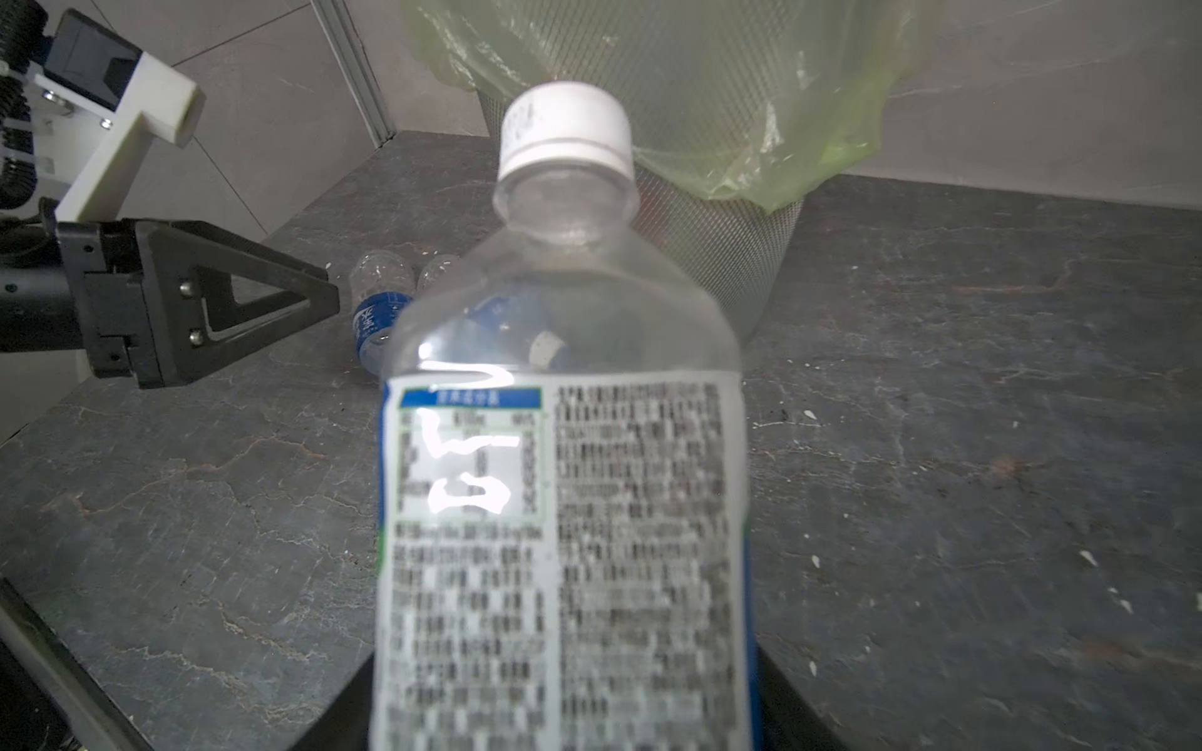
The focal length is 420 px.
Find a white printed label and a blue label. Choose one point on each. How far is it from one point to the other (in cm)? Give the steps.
White printed label: at (561, 624), depth ≈ 5.5 cm
Blue label: at (377, 311), depth ≈ 37.0 cm
Offset across the image ≈ 18.9 cm
Depth offset = 37.0 - 5.5 = 31.5 cm
Distance = √(offset across the image² + depth offset²) = √(18.9² + 31.5²) = 36.7 cm
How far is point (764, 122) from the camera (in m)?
0.19
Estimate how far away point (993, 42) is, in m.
0.40
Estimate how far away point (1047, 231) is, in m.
0.40
